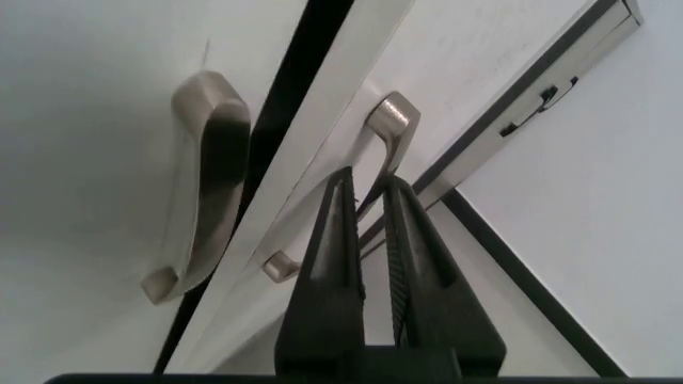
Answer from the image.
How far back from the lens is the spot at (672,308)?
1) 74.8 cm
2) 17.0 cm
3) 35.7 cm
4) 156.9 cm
1
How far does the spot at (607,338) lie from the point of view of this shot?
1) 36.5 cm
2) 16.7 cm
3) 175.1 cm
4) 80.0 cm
4
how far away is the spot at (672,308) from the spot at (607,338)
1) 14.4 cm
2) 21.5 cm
1
